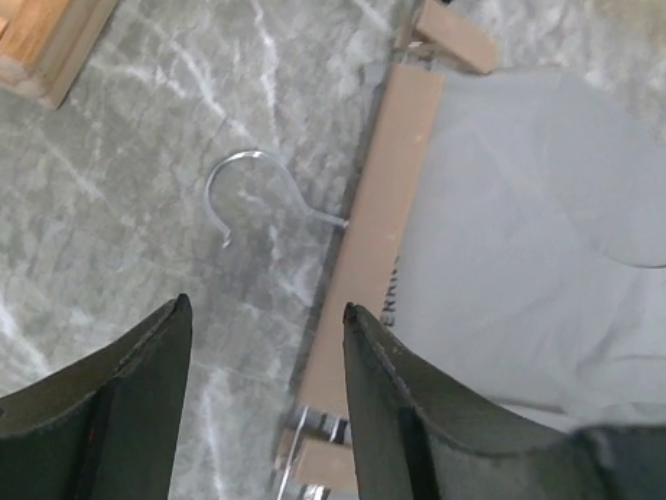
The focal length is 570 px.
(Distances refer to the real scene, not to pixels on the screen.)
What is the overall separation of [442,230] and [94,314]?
0.621 feet

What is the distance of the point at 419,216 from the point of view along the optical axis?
31.7 centimetres

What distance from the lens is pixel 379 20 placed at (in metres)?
0.328

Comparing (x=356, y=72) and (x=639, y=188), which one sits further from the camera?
(x=639, y=188)

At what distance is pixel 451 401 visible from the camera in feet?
0.278

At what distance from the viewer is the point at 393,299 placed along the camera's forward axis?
306 mm

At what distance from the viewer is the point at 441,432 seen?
69mm

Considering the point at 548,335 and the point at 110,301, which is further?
the point at 548,335

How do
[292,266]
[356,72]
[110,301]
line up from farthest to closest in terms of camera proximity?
1. [356,72]
2. [292,266]
3. [110,301]

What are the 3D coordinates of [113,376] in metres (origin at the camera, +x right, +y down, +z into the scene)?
(-0.036, 0.021, 0.090)

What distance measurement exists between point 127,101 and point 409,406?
25.9cm

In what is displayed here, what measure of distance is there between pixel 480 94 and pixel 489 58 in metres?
0.021

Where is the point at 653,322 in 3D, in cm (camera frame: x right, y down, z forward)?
(18.4, 4.2, 33.9)

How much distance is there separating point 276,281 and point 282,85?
4.23 inches

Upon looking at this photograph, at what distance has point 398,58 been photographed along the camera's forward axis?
0.328 metres

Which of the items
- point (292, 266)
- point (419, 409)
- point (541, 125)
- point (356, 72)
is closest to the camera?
point (419, 409)

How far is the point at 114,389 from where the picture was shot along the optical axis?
85 mm

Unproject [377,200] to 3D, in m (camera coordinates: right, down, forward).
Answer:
(0.023, -0.026, 0.301)

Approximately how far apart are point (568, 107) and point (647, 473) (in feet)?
1.158

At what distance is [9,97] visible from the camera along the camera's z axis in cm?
27.6

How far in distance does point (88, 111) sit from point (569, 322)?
0.937 feet

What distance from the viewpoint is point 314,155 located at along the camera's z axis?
1.012 feet
